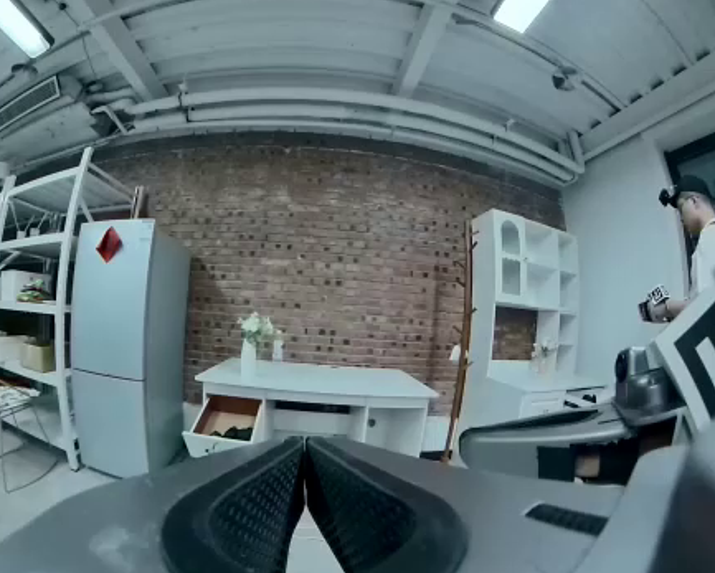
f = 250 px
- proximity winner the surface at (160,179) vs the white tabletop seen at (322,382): white tabletop seen at (322,382)
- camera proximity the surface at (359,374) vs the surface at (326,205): surface at (359,374)
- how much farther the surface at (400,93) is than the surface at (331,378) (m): 0.26
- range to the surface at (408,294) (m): 1.87
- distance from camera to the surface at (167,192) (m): 1.56
